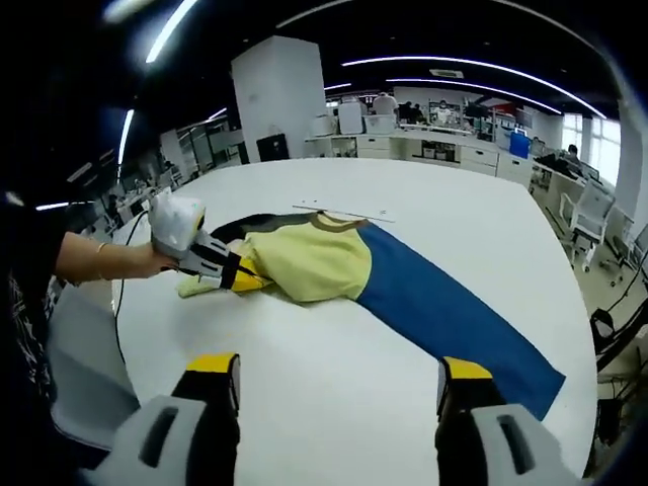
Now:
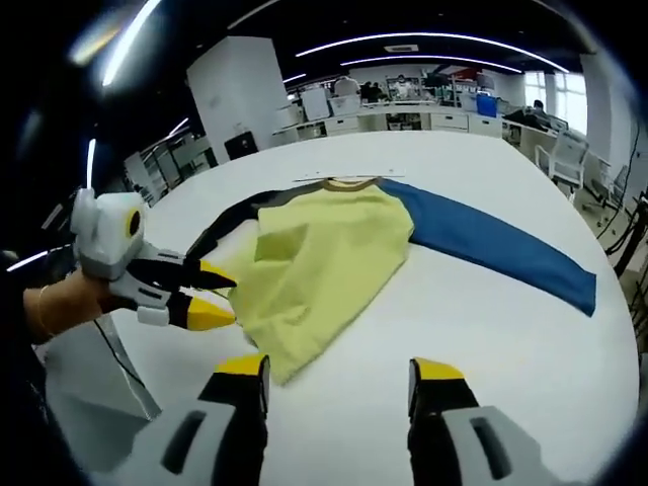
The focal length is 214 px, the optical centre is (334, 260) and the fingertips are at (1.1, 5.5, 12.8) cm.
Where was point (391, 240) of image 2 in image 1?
[339, 295]
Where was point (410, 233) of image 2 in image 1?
[360, 292]
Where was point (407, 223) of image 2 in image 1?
[363, 281]
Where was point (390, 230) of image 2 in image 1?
[343, 284]
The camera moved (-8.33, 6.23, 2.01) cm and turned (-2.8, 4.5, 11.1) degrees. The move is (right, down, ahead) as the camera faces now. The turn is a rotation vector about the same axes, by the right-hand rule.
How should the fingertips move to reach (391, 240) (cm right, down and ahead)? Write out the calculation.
Match in image 1: (339, 295)
Lens distortion: small
With the camera's turn undone = (339, 295) rotated by (2.8, -4.5, -11.1) degrees = (328, 284)
Disparity in x = 328 - 391 = -63 px
Pixels from centre = 328 - 334 = -6 px
Depth = (focal length × move right - pixels from centre × move ahead) / disparity = (214 × (-8.33) - (-6) × 2.01) / (-63) = (-1782.62 - (-12.06)) / (-63) = -1770.56 / (-63) = 28.1 cm
Right of the camera = (x - centre x) × depth / focal length = (391 - 334) × 28.1 / 214 = 7.5 cm
Down from the camera = (y - centre y) × depth / focal length = (240 - 260) × 28.1 / 214 = -2.6 cm
From the fingertips = (right, down, depth) - fingertips = (7.5, -2.6, 28.1) - (1.1, 5.5, 12.8) = (6.4, -8.1, 15.3) cm
Between the fingers? no
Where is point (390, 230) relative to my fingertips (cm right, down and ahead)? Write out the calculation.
Match in image 1: (343, 284)
Lens distortion: small
With the camera's turn undone = (343, 284) rotated by (2.8, -4.5, -11.1) degrees = (330, 273)
Disparity in x = 330 - 390 = -60 px
Pixels from centre = 330 - 334 = -4 px
Depth = (focal length × move right - pixels from centre × move ahead) / disparity = (214 × (-8.33) - (-4) × 2.01) / (-60) = (-1782.62 - (-8.04)) / (-60) = -1774.58 / (-60) = 29.6 cm
Right of the camera ≈ 7.9 cm
Down from the camera ≈ -4.2 cm
From the fingertips = (right, down, depth) - fingertips = (7.9, -4.2, 29.6) - (1.1, 5.5, 12.8) = (6.8, -9.7, 16.8) cm
Between the fingers? no
